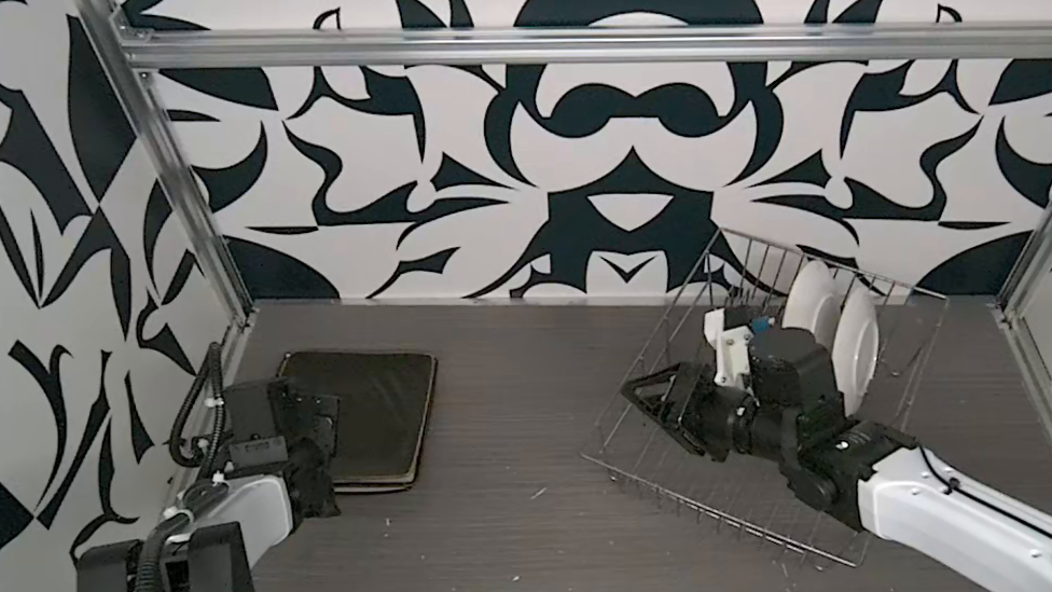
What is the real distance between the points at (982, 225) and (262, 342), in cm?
108.2
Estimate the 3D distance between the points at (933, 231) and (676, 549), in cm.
62.3
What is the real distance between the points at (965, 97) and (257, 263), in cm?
101.8
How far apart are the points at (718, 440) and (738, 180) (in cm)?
51.7
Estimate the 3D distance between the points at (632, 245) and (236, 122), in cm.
55.6
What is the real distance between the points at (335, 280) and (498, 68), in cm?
44.8
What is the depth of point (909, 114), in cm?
105.8
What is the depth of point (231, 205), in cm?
116.0
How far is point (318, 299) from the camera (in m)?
1.26
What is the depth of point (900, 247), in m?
1.22
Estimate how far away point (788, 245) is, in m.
1.19
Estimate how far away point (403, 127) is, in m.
1.06
